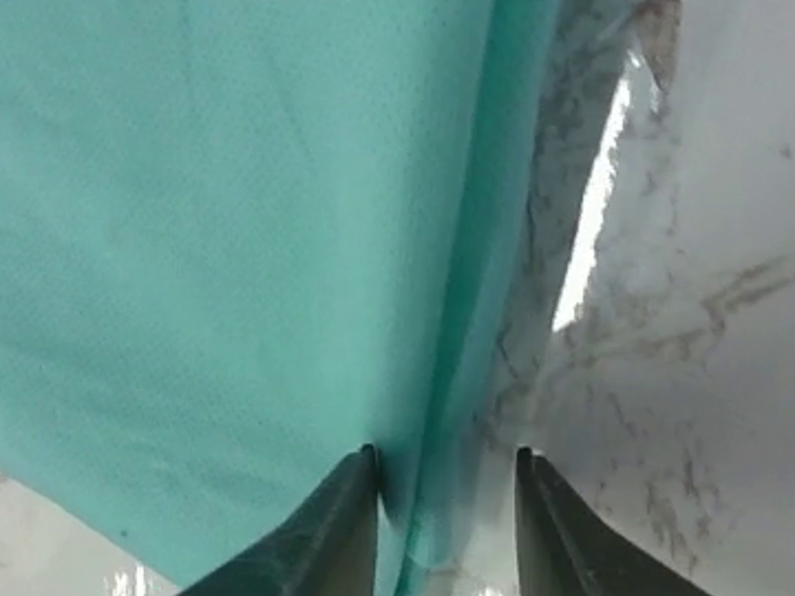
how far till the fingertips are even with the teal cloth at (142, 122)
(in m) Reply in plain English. The gripper's remaining advance to be level with the teal cloth is 0.054 metres.
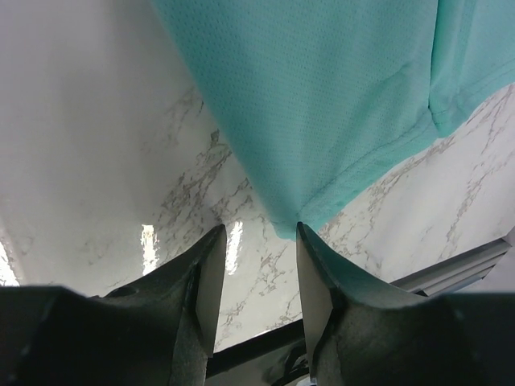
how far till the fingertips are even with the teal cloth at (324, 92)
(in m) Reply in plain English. The gripper's remaining advance to be level with the teal cloth is 0.029 metres.
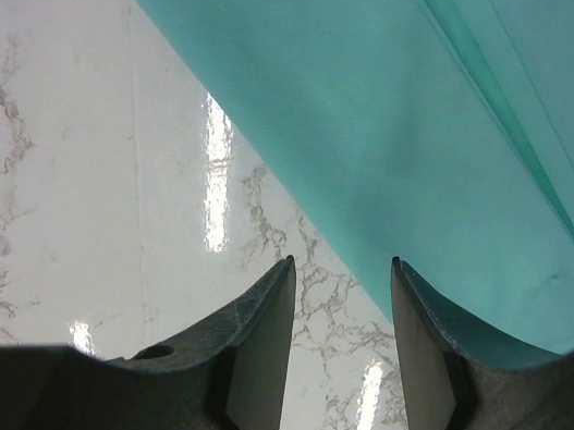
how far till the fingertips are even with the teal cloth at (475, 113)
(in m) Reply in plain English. The gripper's remaining advance to be level with the teal cloth is 0.080 metres.
